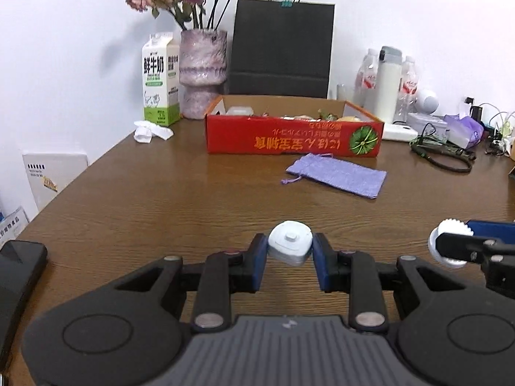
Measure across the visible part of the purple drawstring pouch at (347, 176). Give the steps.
Actual size ~ 14.2 cm
Endpoints: (293, 162), (381, 186)
Size in pixels = sqrt((381 - 293)**2 + (186 - 162)**2) = 91 px
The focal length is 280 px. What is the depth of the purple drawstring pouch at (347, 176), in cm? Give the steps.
Depth = focal length * actual size / size in pixels = 280 * 14.2 / 91 = 43.7 cm
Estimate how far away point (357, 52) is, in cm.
75.1
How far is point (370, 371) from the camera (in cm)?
4.2
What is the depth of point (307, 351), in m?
0.05
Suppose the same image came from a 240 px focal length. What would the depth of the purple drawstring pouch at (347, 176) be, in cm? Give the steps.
Depth = focal length * actual size / size in pixels = 240 * 14.2 / 91 = 37.5 cm
